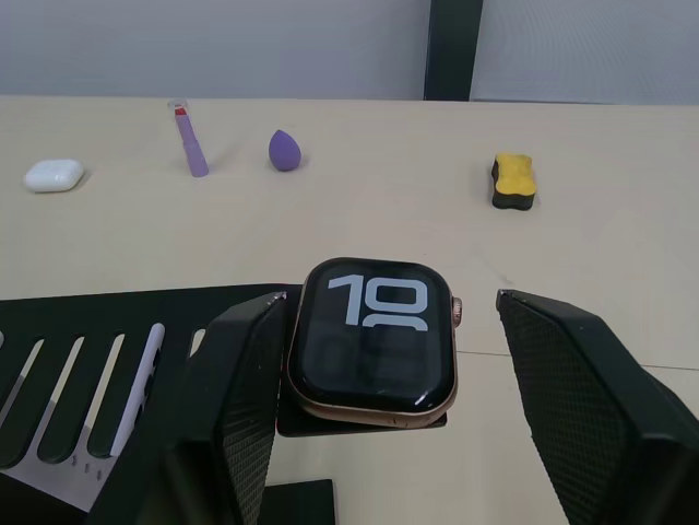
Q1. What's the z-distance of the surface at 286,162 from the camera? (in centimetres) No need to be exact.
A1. approximately 48cm

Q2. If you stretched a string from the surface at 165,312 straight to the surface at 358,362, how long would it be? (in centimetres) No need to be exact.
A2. approximately 5cm

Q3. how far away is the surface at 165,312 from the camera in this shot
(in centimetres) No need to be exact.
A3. approximately 11cm

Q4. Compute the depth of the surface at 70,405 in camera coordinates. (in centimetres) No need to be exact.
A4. approximately 11cm

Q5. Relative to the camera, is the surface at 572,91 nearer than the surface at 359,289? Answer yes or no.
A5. no

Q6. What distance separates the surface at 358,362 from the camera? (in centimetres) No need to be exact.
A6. approximately 9cm

